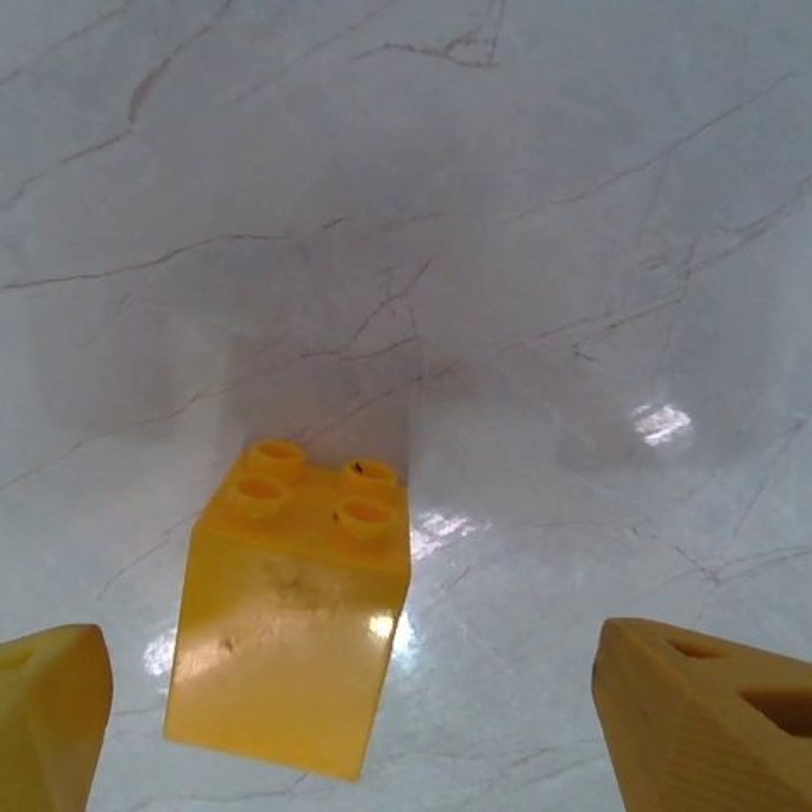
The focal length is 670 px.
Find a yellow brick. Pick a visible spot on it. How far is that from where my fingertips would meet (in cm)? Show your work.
Where the fingertips would meet: pixel (349, 658), depth ≈ 9.3 cm
Yellow brick: pixel (300, 550), depth ≈ 9.3 cm
Ahead = object depth - fingertip depth = 9.3 - 9.3 = 0.0 cm
Right of the fingertips ≈ -0.7 cm
Down from the fingertips ≈ -1.5 cm
Straight-line distance = √(ahead² + right² + down²) = √(0.0² + (-0.7)² + (-1.5)²) = 1.7 cm
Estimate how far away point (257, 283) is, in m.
0.114
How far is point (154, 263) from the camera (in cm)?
11.4
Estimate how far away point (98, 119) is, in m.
0.108
